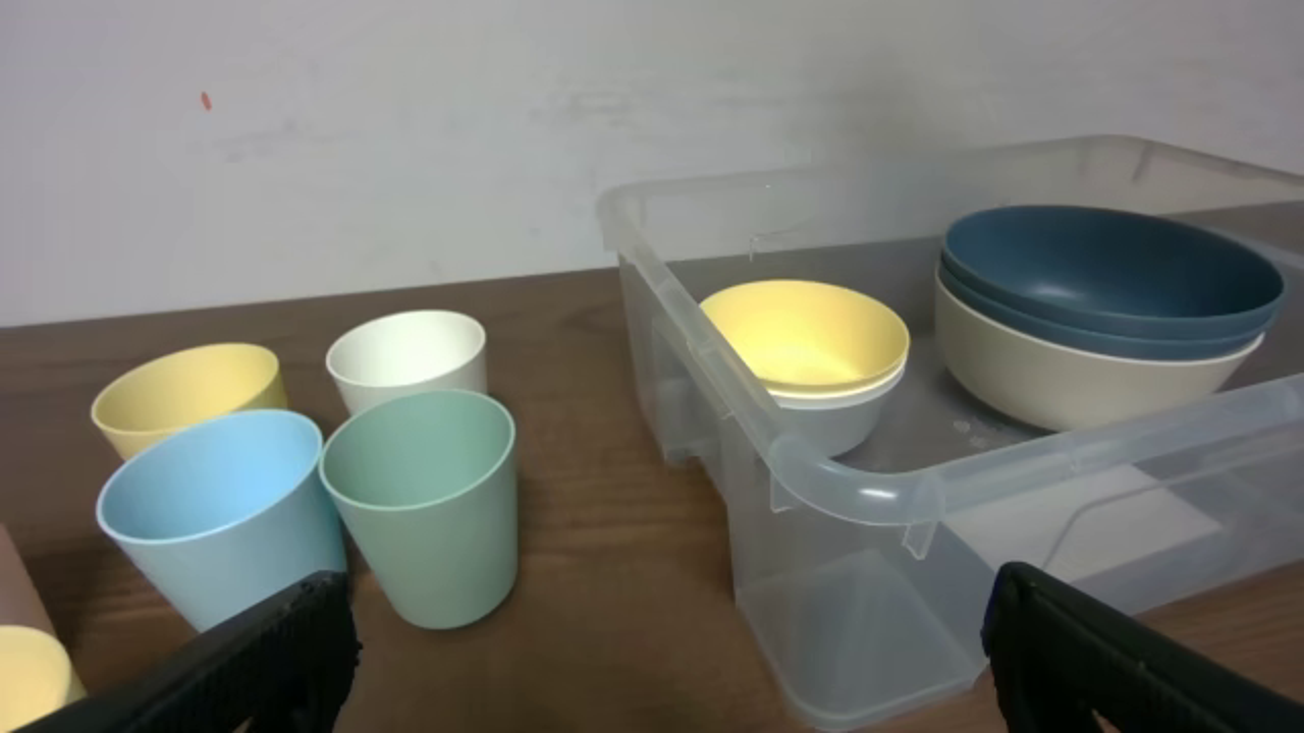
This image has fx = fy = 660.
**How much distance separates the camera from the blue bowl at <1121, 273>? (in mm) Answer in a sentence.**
The blue bowl at <1121, 273> lies at roughly 416 millimeters from the camera.

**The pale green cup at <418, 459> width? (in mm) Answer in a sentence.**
A gripper closing on the pale green cup at <418, 459> needs an opening of about 66 millimeters.

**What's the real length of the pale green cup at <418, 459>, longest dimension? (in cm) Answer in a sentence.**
The object referred to as the pale green cup at <418, 459> is roughly 10.0 centimeters long.

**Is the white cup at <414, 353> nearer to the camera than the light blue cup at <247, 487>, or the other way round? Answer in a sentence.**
Of the light blue cup at <247, 487> and the white cup at <414, 353>, the camera is closer to the light blue cup.

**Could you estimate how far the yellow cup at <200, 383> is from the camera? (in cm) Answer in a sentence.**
The distance between the lens and the yellow cup at <200, 383> is 33.6 centimeters.

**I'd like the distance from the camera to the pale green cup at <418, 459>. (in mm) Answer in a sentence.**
The depth of the pale green cup at <418, 459> is 308 millimeters.

